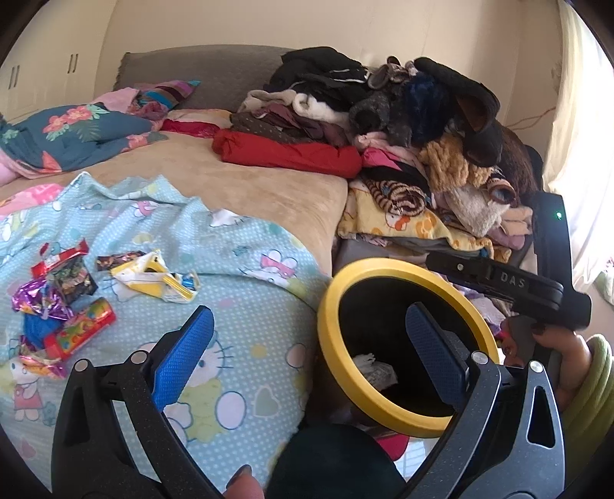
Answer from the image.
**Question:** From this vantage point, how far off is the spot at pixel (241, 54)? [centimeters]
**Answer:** approximately 112.5 cm

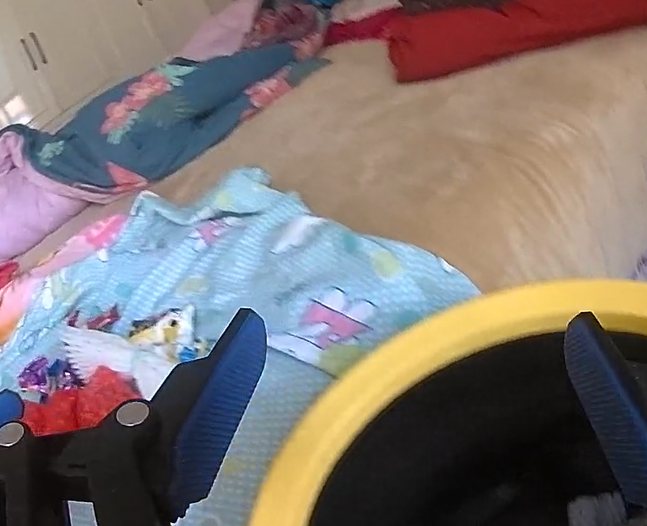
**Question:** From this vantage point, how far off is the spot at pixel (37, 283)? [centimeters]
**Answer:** approximately 65.2 cm

